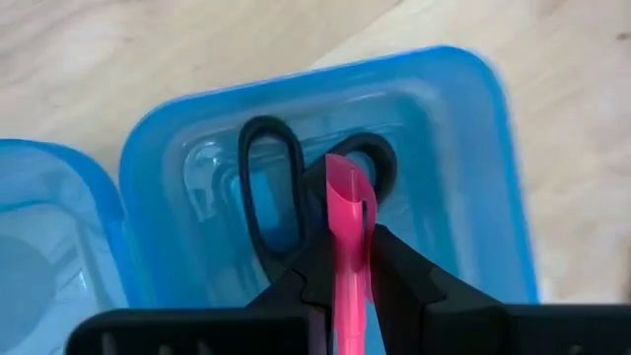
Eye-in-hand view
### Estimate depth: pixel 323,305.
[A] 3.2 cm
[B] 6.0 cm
B

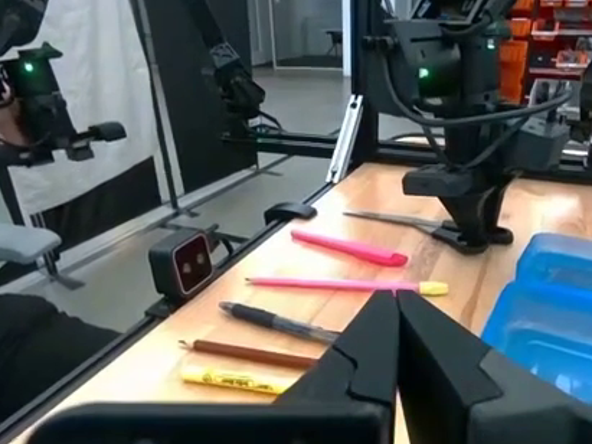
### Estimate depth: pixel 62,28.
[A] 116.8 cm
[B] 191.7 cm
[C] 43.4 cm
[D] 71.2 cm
B

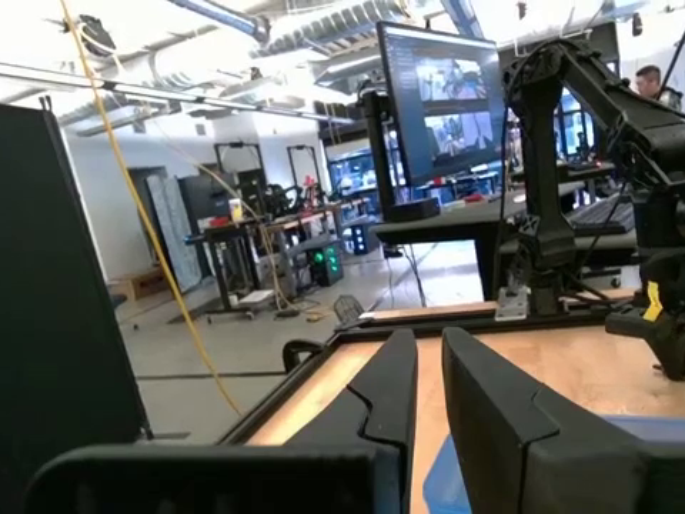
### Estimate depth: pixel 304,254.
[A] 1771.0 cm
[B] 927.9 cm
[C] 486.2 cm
C

